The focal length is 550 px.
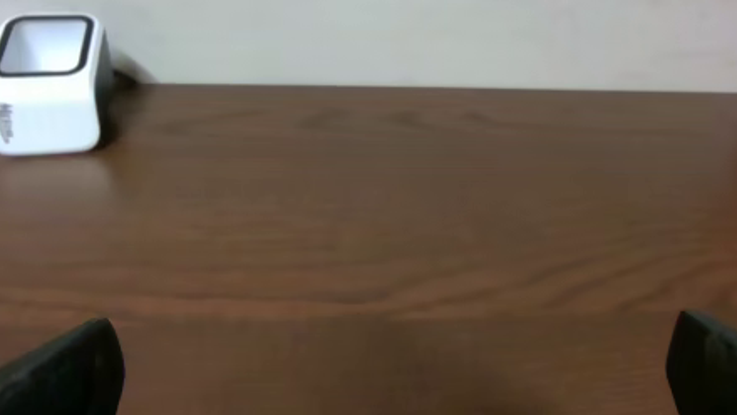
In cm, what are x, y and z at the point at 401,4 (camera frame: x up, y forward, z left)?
(21.2, 55.2, -3.5)

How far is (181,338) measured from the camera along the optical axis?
30.8cm

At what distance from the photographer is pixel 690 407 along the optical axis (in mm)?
91

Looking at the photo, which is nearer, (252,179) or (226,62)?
(252,179)

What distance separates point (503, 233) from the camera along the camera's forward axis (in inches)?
15.52

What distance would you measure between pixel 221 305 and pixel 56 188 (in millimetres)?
191

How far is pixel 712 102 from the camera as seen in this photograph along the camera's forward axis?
1.984 feet

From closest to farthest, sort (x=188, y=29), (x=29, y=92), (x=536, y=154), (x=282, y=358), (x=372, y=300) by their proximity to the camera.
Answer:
1. (x=282, y=358)
2. (x=372, y=300)
3. (x=29, y=92)
4. (x=536, y=154)
5. (x=188, y=29)

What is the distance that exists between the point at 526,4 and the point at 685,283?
0.337m

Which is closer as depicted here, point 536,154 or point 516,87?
point 536,154

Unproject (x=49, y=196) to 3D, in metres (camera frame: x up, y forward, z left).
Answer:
(0.009, 0.412, 0.238)

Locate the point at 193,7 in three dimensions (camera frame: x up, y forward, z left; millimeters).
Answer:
(204, 545, 178)

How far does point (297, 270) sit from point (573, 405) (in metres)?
0.179

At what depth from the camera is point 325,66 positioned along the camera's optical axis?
0.587 m

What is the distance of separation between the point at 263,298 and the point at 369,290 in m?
0.064

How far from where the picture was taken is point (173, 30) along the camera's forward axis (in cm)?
55.8

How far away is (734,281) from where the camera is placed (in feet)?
1.176

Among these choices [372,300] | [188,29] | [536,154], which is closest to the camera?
[372,300]

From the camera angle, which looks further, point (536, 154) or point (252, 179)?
point (536, 154)

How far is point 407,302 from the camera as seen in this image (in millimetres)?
336

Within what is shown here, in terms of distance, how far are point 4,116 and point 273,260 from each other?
0.257 metres

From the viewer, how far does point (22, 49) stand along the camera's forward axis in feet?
1.513

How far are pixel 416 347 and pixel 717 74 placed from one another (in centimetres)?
54.5
